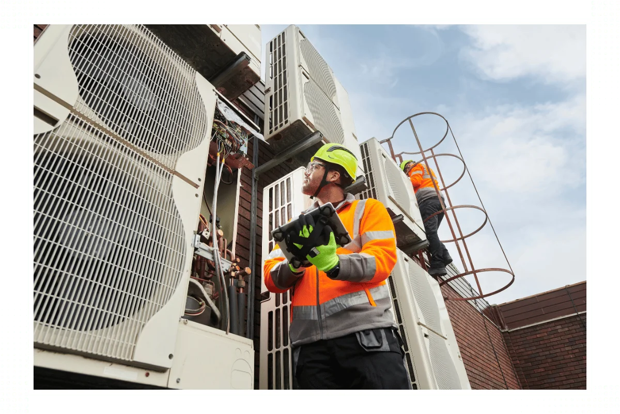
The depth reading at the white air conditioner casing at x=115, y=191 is 1.97 metres.
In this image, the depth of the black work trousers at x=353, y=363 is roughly 1.90 metres.
